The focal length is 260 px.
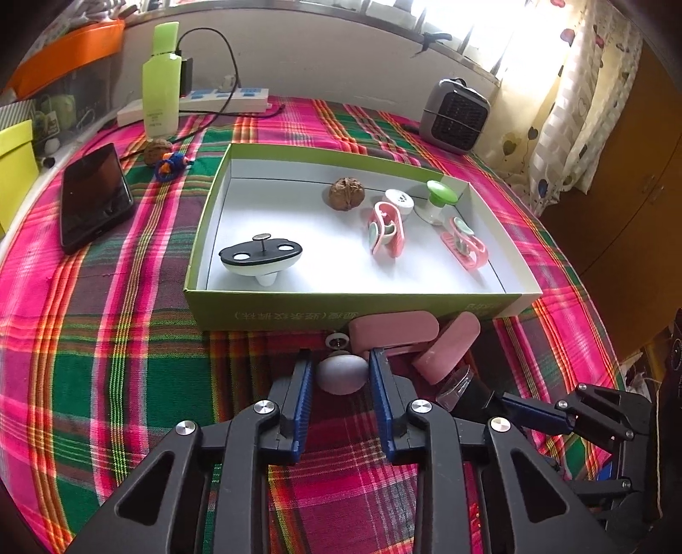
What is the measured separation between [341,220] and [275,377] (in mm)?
130

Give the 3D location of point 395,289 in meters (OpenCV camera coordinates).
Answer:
(0.037, 0.000, 0.173)

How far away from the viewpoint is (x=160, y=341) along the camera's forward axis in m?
0.113

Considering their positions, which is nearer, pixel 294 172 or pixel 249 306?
pixel 249 306

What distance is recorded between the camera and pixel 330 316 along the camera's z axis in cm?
12.7

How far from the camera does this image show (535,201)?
0.501 m

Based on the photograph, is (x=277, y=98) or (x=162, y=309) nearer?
(x=162, y=309)

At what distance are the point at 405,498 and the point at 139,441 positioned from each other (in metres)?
0.134

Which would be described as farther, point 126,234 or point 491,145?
point 491,145

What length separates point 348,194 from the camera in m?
0.191

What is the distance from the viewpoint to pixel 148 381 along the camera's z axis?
3.94 inches

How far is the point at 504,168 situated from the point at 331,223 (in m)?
0.716

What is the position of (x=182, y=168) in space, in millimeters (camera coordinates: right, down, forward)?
(-143, -110, 186)

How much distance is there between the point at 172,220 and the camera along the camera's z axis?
16.0 cm

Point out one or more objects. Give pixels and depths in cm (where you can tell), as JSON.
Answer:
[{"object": "walnut", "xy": [346, 193], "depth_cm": 19.2}, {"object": "small grey heater", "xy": [453, 116], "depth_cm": 35.1}, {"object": "blue-orange toy", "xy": [171, 163], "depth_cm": 17.4}, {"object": "black-and-white dish", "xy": [260, 258], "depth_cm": 12.7}, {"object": "green box", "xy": [341, 308], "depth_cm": 12.1}, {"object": "green bottle", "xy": [160, 80]}]

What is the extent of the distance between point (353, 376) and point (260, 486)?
6.5 cm

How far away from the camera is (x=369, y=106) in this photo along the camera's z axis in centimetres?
51.5

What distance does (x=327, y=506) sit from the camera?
9.0cm
